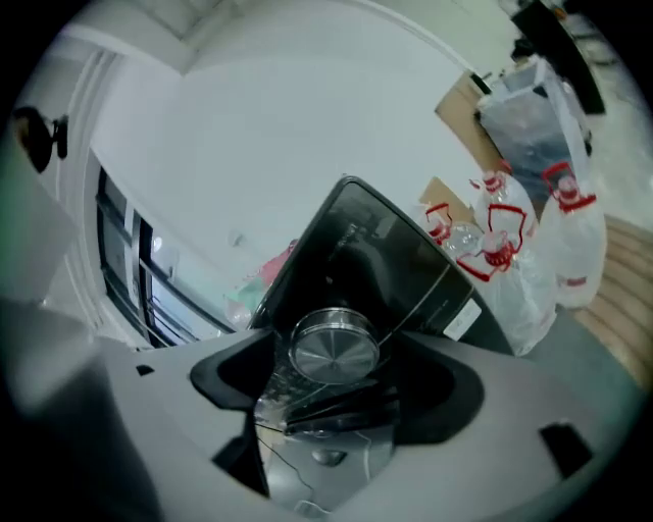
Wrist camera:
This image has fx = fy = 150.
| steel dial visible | Yes |
